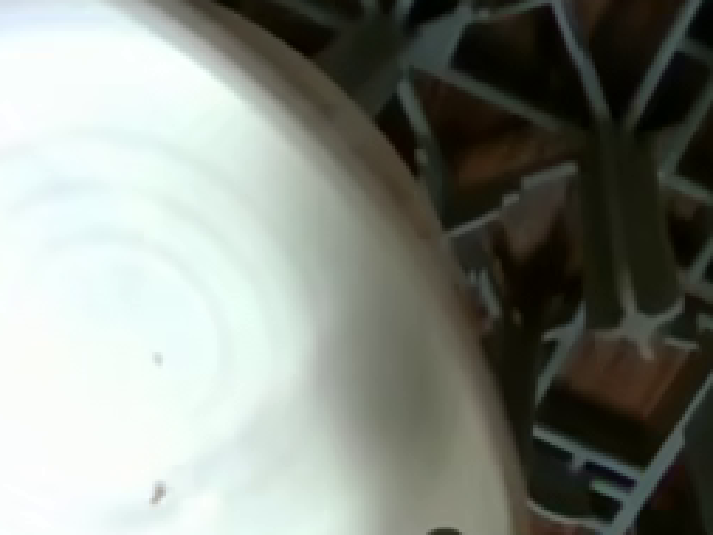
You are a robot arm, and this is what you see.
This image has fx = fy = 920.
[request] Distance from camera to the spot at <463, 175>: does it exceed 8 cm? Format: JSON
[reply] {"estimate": true}
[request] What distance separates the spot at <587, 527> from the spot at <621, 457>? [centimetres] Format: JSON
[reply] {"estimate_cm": 2.2}
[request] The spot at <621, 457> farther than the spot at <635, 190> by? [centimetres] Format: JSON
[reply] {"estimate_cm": 4.4}
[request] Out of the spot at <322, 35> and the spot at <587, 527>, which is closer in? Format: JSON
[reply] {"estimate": "spot at <322, 35>"}
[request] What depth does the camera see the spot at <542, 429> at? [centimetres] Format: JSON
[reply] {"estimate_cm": 22.0}
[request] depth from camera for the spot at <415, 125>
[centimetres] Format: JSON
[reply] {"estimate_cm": 19.4}
